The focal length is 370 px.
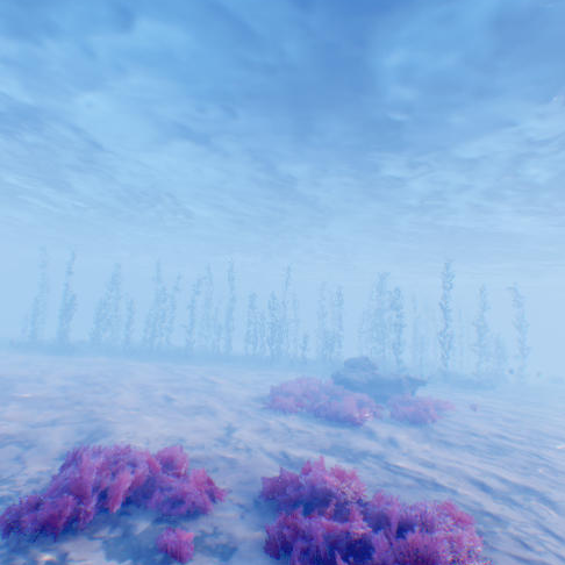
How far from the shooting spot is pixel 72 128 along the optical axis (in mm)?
19819

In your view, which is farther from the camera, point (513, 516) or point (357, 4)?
point (357, 4)

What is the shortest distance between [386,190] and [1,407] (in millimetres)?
23618

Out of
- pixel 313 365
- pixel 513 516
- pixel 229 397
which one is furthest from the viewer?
pixel 313 365

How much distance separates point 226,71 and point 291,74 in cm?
259

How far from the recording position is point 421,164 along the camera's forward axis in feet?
70.8

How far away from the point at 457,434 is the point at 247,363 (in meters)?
19.2

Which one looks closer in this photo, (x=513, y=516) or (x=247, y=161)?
(x=513, y=516)

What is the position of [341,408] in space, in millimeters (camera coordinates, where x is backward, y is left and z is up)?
(-11845, -1830, -3985)

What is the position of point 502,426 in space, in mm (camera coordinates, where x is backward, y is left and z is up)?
(-13176, -7592, -4967)

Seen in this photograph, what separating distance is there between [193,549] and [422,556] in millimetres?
2546

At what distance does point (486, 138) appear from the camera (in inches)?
730

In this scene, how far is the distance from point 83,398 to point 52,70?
1340cm

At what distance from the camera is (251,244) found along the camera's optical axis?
44.8 m

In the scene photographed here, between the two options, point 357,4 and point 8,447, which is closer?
point 8,447

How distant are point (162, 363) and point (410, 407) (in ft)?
54.7

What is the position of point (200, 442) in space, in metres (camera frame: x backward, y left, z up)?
(-8.50, 1.90, -3.68)

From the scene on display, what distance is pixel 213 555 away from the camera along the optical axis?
4366 millimetres

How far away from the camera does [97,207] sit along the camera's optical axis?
33.9m

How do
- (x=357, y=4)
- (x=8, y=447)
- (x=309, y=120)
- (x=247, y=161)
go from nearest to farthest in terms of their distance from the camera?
(x=8, y=447) → (x=357, y=4) → (x=309, y=120) → (x=247, y=161)

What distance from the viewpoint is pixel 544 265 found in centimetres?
4531

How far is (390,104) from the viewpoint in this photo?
53.2 feet

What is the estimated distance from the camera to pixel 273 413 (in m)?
12.2
